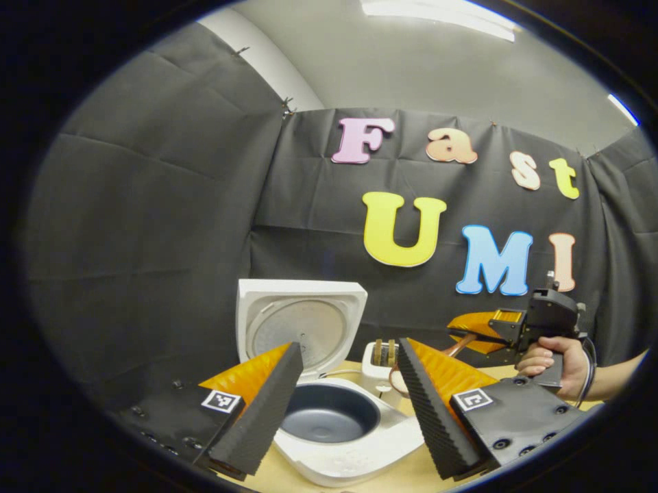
Compared with the toaster at [379, 357], the spot at pixel [376, 92] is farther from the lens by 1467 millimetres.
Measured in 3D, the distance from the toaster at [379, 357] to the dark inner pot at [328, 414] is 239 millimetres.
Of the spot at pixel [460, 293] and the dark inner pot at [328, 414], the camera is farther from the spot at pixel [460, 293].
From the lens, the spot at pixel [187, 185] is about 653 millimetres away.
